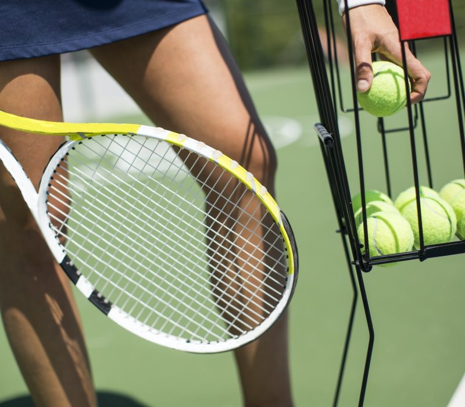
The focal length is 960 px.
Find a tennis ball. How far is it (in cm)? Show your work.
Position in the image: (385, 90)
Edges: (376, 116), (393, 63)
Apparent size = sqrt((393 - 376)^2 + (116 - 63)^2) = 56 px
True size: about 6.6 cm
Depth = focal length * true size / apparent size = 960 * 6.6 / 56 = 113.1 cm
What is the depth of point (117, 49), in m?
1.308
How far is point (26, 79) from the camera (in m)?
1.248
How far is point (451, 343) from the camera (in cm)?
168.2
